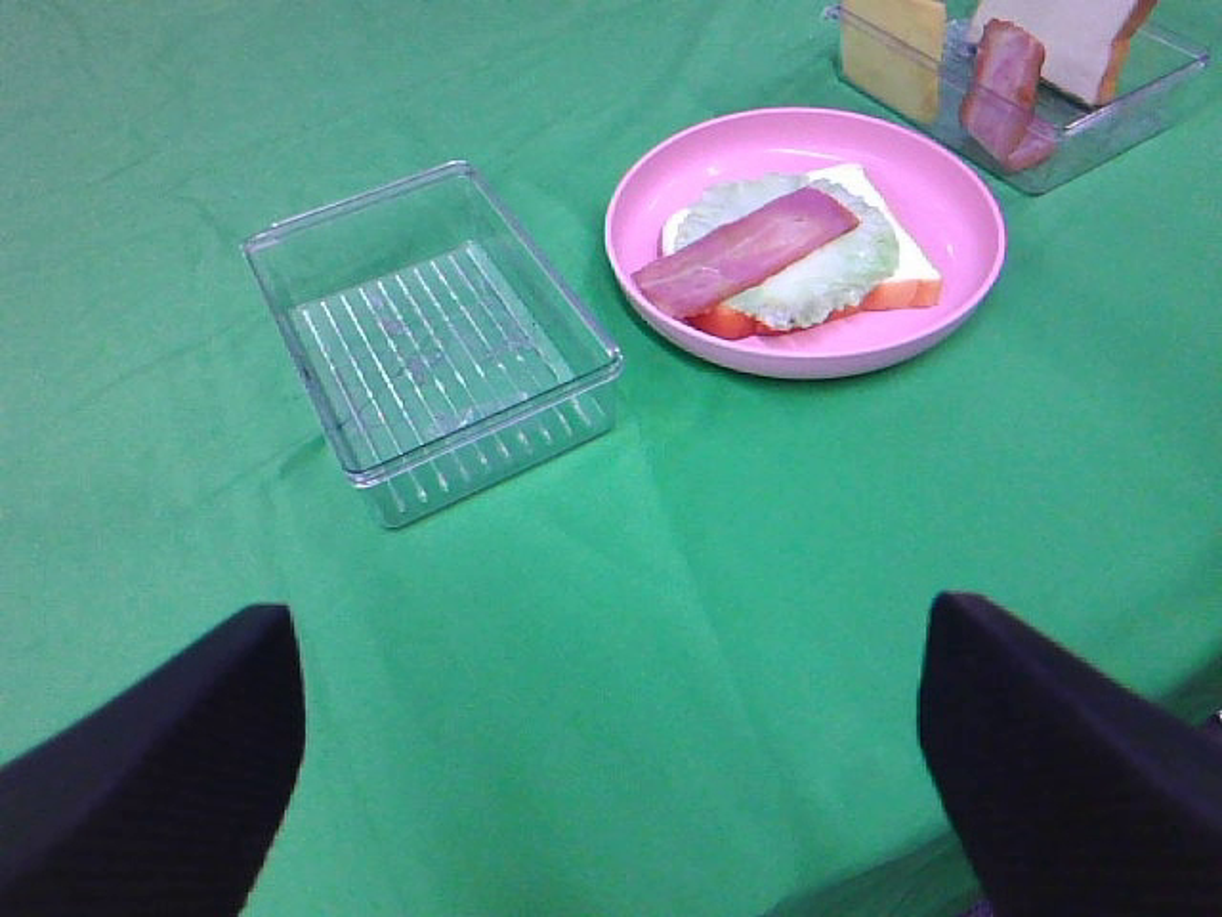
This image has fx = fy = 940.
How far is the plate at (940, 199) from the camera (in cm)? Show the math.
Actual size ≈ 20.8 cm
Opposite edges: (606, 242), (1005, 242)
Size in the image = 1005 − 606 = 399 px
Depth = focal length × actual size ÷ size in the image = 940 × 20.8 ÷ 399 = 49.0 cm
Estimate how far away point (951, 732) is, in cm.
11.2
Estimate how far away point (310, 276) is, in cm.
53.1
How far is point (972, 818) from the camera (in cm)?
10.7
